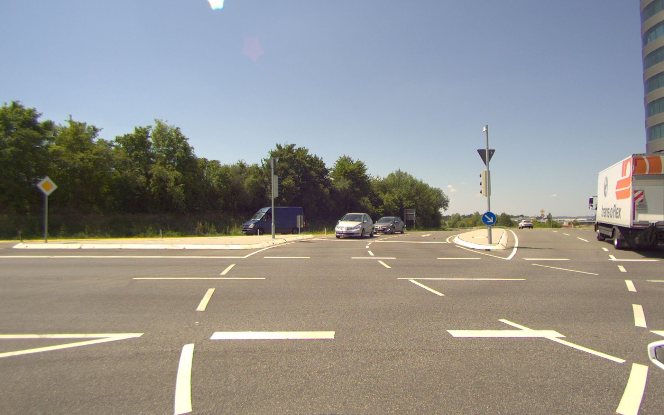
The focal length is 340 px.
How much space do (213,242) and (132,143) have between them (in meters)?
23.0

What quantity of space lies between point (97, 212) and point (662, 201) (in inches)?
1401

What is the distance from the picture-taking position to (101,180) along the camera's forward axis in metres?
29.7

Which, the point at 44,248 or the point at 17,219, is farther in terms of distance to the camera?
the point at 17,219

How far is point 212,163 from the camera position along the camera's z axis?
39.7m

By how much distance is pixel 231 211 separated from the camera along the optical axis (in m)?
37.2

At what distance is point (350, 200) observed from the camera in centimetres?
5366

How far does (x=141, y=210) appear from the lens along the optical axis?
102ft

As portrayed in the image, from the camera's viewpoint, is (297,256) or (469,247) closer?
(297,256)

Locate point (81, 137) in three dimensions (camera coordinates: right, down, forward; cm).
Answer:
(-2113, -583, 2840)

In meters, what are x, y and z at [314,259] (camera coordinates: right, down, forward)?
(-0.60, 1.45, 10.29)

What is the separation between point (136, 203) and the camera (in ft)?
102

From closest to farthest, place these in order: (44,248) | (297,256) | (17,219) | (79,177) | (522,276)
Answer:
(522,276), (297,256), (44,248), (17,219), (79,177)

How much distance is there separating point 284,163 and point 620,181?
34181mm

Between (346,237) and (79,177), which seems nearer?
(346,237)

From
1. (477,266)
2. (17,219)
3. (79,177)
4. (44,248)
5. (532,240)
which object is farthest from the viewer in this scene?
(79,177)

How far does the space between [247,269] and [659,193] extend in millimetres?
13867

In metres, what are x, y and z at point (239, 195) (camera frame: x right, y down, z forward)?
(-10.20, -1.49, 36.38)

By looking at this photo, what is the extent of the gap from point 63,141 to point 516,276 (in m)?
32.3

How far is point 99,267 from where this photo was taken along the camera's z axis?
872 centimetres

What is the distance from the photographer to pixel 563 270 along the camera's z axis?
353 inches

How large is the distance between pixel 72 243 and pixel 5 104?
21636mm

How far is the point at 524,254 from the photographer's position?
39.8ft
